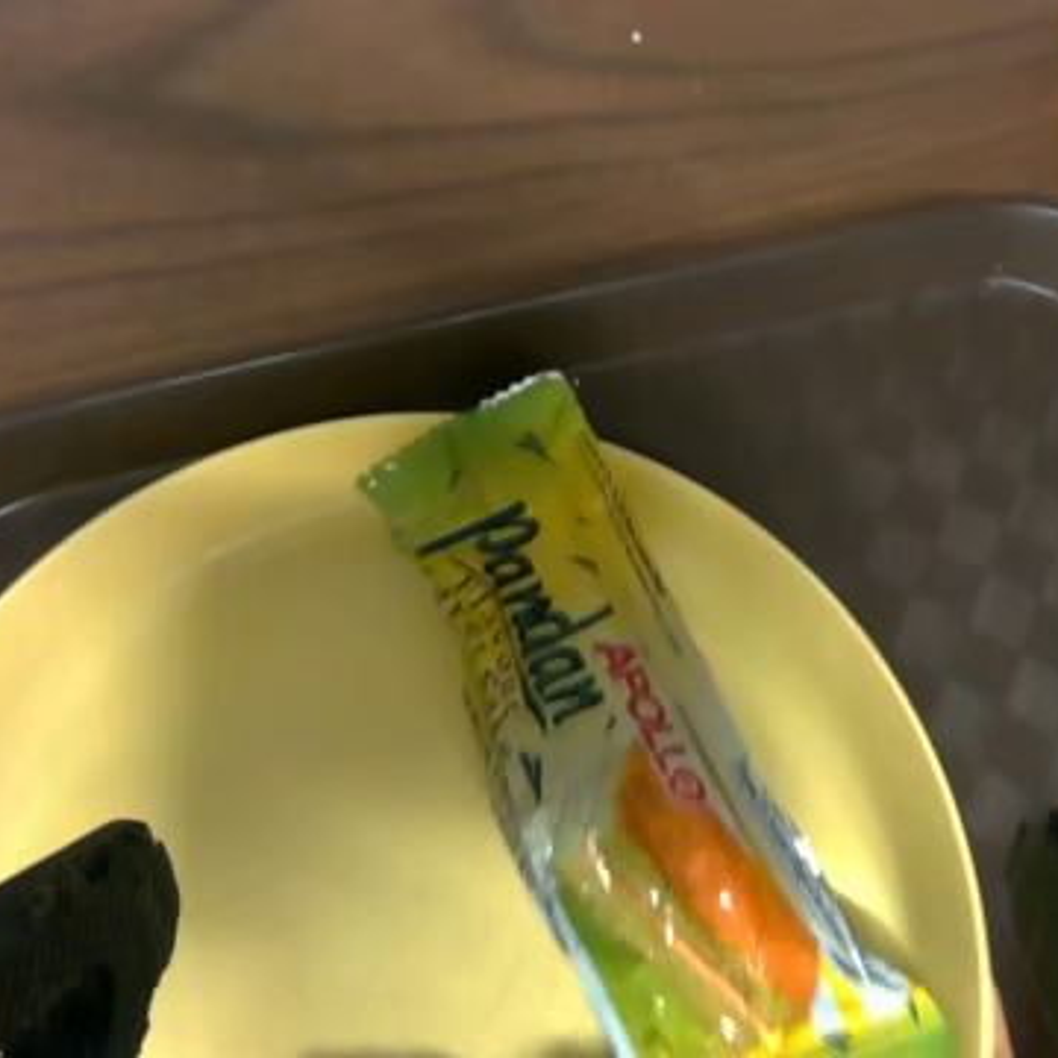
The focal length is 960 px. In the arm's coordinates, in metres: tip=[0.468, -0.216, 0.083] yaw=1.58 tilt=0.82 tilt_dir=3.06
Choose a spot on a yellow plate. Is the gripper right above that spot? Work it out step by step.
Yellow plate: at (198, 686)
Going straight down, the gripper lands at: (538, 876)
Error right in the picture ≈ -0.064 m
Error up in the picture ≈ 0.033 m
Picture right, in the arm's axes = (cos(yaw), sin(yaw)) = (cos(1.58), sin(1.58)) = (-0.009, 1.000)
Picture up, in the arm's axes = (-sin(yaw), cos(yaw)) = (-1.000, -0.009)
Move = error right · picture right + error up · picture up = -0.064 · (-0.009, 1.000) + 0.033 · (-1.000, -0.009) = (-0.032, -0.064) m
New position = tip + move = (0.468, -0.216) + (-0.032, -0.064) = (0.436, -0.280) m
Distance to move = √((-0.032)² + (-0.064)²) = 0.072 m
Lined up (within 0.02 m)? 0.072 ≥ 0.02, so no
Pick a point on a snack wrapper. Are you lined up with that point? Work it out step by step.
Snack wrapper: at (659, 850)
Going straight down, the gripper lands at: (538, 876)
Error right in the picture ≈ 0.020 m
Error up in the picture ≈ 0.005 m
Picture right, in the arm's axes = (cos(yaw), sin(yaw)) = (cos(1.58), sin(1.58)) = (-0.009, 1.000)
Picture up, in the arm's axes = (-sin(yaw), cos(yaw)) = (-1.000, -0.009)
Move = error right · picture right + error up · picture up = 0.020 · (-0.009, 1.000) + 0.005 · (-1.000, -0.009) = (-0.005, 0.020) m
New position = tip + move = (0.468, -0.216) + (-0.005, 0.020) = (0.463, -0.196) m
Distance to move = √((-0.005)² + 0.020²) = 0.021 m
Lined up (within 0.02 m)? 0.021 ≥ 0.02, so no
